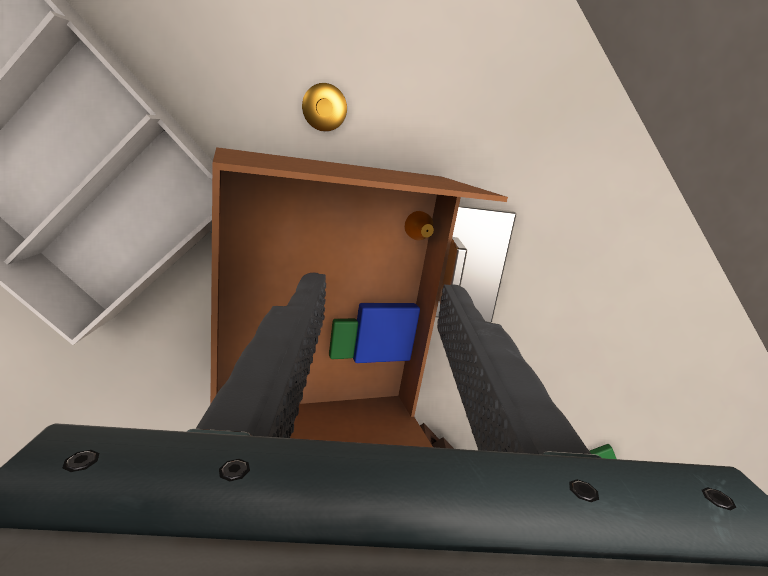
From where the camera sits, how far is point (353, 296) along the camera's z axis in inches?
12.91

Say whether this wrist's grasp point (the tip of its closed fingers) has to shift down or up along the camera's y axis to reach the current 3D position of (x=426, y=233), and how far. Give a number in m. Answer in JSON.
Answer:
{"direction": "up", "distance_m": 0.047}

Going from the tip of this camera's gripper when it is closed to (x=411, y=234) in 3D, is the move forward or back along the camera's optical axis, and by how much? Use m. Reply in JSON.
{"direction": "forward", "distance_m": 0.108}

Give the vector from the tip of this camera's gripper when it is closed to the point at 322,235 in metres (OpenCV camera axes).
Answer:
(-0.044, -0.045, 0.093)

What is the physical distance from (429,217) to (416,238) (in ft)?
0.06

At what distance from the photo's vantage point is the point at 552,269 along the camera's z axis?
0.34 m

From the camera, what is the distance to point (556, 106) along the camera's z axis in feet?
0.99

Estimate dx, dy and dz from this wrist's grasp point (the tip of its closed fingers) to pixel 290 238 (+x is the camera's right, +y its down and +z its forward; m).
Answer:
(-0.066, -0.042, 0.086)

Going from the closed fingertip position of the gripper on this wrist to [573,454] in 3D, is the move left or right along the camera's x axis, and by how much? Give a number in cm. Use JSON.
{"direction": "right", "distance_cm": 4.3}

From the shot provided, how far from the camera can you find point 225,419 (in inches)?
3.72

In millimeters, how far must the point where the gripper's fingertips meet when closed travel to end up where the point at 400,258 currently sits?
125

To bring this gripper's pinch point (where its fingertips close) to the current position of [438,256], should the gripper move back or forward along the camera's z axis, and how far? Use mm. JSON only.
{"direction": "forward", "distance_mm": 107}

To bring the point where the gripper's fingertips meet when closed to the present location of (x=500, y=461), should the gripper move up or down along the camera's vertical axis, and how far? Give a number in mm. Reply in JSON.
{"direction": "down", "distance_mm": 25}

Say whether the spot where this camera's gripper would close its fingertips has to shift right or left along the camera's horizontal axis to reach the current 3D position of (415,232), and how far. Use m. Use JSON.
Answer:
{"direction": "right", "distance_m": 0.024}

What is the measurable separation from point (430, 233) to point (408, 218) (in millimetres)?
21

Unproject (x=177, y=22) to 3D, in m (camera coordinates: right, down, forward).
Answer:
(-0.139, -0.179, 0.281)

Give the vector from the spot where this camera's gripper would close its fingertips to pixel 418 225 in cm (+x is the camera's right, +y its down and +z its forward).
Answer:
(2.6, -5.3, 10.0)

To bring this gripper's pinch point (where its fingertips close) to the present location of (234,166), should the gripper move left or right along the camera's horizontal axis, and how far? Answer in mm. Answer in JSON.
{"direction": "left", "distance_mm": 67}

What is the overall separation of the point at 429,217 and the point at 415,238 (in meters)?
0.02

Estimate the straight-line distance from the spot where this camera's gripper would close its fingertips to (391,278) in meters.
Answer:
0.13
